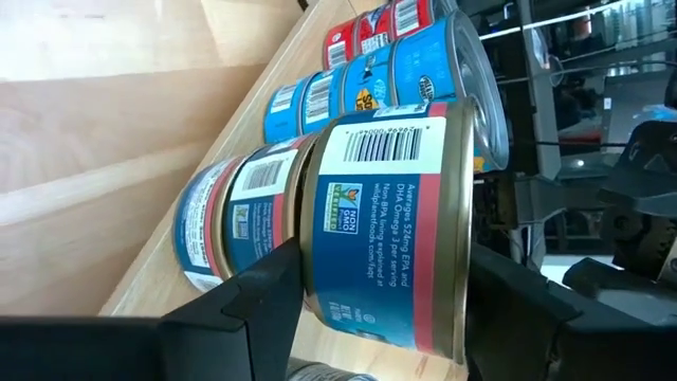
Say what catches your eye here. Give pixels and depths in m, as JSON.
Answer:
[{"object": "blue-labelled tin", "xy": [386, 229], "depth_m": 0.088}]

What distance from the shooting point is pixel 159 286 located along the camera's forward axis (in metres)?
0.168

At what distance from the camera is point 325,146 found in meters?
0.105

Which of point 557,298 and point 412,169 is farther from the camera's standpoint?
point 412,169

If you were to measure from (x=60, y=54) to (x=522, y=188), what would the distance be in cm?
54.5

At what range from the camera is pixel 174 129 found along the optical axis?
0.701ft

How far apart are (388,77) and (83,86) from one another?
0.160 metres

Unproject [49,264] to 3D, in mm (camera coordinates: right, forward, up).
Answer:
(-138, 160, -33)

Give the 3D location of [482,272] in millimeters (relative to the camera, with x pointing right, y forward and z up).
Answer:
(33, 81, -19)

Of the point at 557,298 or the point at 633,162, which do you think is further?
the point at 633,162

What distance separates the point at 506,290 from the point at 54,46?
22.1cm

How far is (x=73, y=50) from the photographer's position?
0.569 feet

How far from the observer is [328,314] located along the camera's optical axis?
10.2 cm

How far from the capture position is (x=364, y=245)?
90 mm

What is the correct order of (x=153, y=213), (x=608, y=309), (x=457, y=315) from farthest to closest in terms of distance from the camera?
(x=153, y=213)
(x=457, y=315)
(x=608, y=309)

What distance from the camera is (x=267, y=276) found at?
0.246ft

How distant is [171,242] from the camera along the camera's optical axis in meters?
0.176
